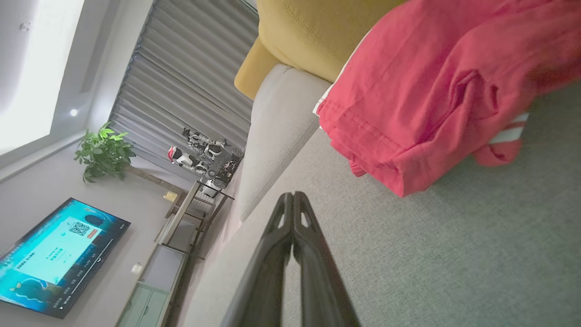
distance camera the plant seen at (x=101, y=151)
2.98m
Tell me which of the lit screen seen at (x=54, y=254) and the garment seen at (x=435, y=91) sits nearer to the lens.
the garment
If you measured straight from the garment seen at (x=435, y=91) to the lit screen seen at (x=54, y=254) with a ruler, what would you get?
3.12m
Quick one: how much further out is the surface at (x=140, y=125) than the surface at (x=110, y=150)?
0.62m
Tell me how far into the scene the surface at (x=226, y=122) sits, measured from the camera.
3.83m
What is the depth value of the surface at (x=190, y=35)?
3.18m
